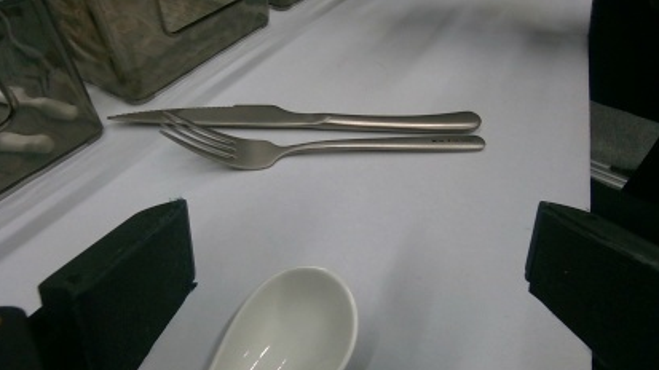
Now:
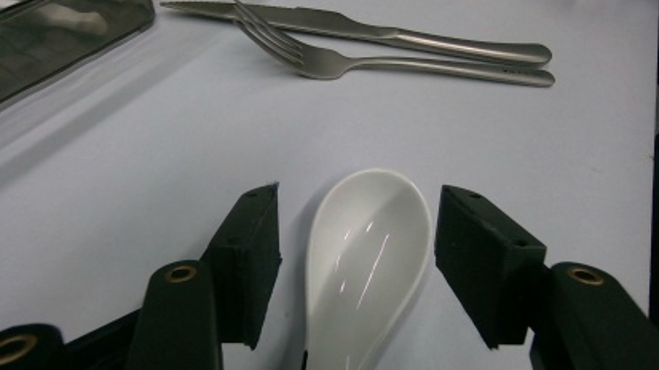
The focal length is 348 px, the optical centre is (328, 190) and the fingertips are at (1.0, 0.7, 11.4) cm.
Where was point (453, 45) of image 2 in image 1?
[383, 123]
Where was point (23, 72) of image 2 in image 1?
out of view
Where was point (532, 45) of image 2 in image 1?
[460, 113]
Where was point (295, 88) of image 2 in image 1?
[227, 181]
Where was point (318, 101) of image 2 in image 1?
[247, 191]
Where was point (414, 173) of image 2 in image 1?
[340, 254]
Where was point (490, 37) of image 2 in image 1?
[420, 110]
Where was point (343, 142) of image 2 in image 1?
[269, 230]
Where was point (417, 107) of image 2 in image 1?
[346, 187]
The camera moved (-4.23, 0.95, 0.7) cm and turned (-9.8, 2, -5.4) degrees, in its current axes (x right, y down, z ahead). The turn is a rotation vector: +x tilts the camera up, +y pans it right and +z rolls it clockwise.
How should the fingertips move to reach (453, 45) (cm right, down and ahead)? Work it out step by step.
Match in image 1: (383, 123)
Lens distortion: small
With the camera's turn undone = (383, 123) rotated by (9.8, -2, 5.4) degrees = (382, 64)
Parallax in x = 382 − 453 = -71 px
Pixels from centre = 382 − 328 = 54 px
Depth = (focal length × move right − pixels from centre × move ahead) ÷ parallax = (348 × (-4.23) − 54 × 0.7) ÷ (-71) = (-1472.04 − 37.8) ÷ (-71) = -1509.84 ÷ (-71) = 21.3 cm
Right of the camera = (x − centre x) × depth ÷ focal length = (453 − 328) × 21.3 ÷ 348 = 7.7 cm
Down from the camera = (y − centre y) × depth ÷ focal length = (45 − 190) × 21.3 ÷ 348 = -8.9 cm
From the fingertips = (right, down, depth) − fingertips = (7.7, -8.9, 21.3) − (1.0, 0.7, 11.4) = (6.7, -9.6, 9.9) cm
Between the fingers? no
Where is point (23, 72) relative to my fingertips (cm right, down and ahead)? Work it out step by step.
Match in image 1: out of view, so can't triangulate
Depth by eye ≈ 13.8 cm
Right of the camera ≈ -12.3 cm
Down from the camera ≈ -4.7 cm
From the fingertips = (right, down, depth) − fingertips = (-12.3, -4.7, 13.8) − (1.0, 0.7, 11.4) = (-13.3, -5.4, 2.4) cm
Between the fingers? no
